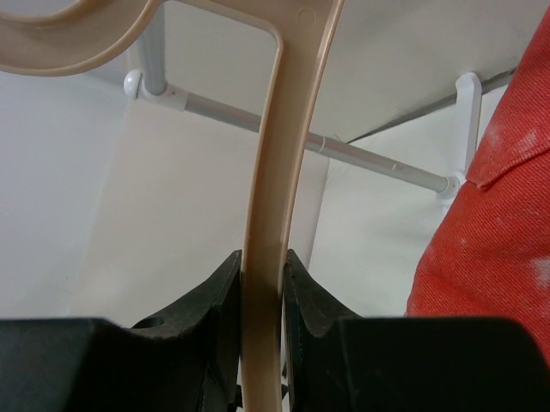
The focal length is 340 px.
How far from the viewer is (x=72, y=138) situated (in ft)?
2.709

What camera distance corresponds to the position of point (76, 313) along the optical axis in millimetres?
846

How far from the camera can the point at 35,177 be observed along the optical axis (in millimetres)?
809

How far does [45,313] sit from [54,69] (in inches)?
36.36

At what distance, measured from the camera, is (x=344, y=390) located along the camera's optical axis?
3.0 cm

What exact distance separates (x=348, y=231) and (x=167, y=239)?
469mm

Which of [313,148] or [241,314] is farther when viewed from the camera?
[313,148]

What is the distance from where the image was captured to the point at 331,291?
32.59 inches

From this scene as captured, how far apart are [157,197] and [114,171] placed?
0.122 meters

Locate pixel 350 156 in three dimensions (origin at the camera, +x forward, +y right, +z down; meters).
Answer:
(0.434, 0.094, -0.066)

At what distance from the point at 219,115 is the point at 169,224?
0.584m

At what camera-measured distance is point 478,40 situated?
0.457 m

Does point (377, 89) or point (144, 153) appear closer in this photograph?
point (377, 89)

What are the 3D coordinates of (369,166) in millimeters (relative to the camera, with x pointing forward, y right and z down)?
(449, 123, -56)

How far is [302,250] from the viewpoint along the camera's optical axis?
1002 millimetres

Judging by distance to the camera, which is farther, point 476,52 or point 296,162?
point 476,52

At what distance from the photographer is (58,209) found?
2.704 ft

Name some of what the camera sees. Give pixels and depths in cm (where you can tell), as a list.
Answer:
- hook [82,47]: 11.4 cm
- hanger [276,154]
